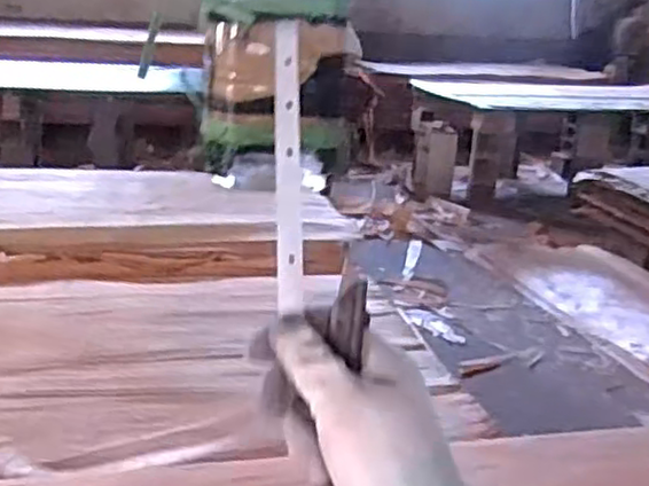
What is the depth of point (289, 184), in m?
0.439
